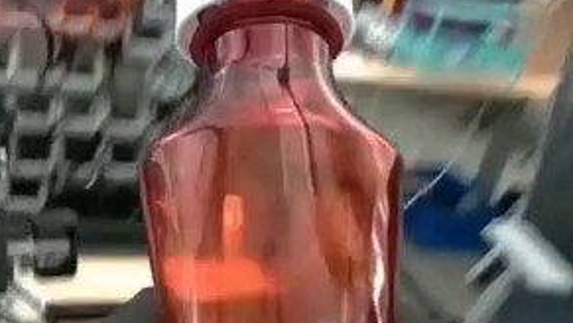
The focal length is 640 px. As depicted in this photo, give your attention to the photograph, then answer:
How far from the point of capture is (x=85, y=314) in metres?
0.638

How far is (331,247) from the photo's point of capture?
0.081m

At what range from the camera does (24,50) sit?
6.955 ft

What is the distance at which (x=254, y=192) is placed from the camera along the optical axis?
8.2cm

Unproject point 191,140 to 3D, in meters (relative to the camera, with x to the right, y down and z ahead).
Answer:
(-0.013, -0.003, 0.086)

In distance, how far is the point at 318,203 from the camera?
8.2 centimetres

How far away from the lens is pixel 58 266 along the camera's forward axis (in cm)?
47.5

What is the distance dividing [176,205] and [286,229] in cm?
1.5

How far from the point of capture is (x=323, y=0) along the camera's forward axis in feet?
0.328

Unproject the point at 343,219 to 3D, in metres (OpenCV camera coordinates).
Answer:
(0.007, 0.008, 0.083)

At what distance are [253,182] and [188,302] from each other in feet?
0.057

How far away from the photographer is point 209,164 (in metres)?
0.084

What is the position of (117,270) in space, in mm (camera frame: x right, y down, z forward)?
(-205, 132, 744)

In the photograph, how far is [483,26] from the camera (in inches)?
112.11

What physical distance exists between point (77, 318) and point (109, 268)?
0.113 metres
